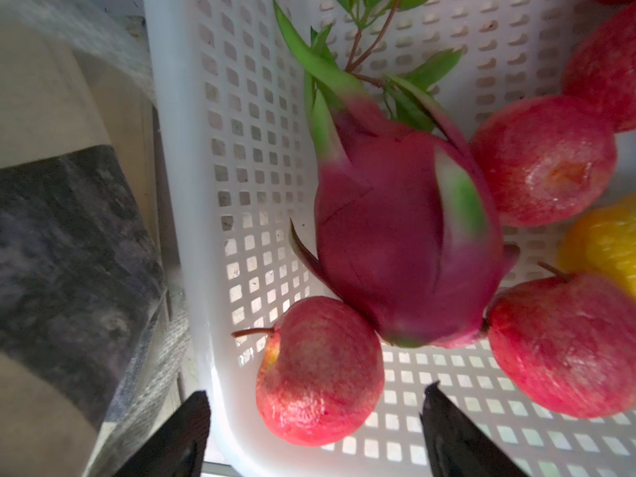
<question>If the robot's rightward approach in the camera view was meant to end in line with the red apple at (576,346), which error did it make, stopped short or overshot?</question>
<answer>Stopped short.</answer>
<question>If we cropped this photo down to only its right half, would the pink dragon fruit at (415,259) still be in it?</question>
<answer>Yes.</answer>
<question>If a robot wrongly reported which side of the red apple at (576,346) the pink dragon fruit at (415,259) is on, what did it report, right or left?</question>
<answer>Right.</answer>
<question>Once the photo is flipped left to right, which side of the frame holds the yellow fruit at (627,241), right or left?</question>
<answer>Left.</answer>
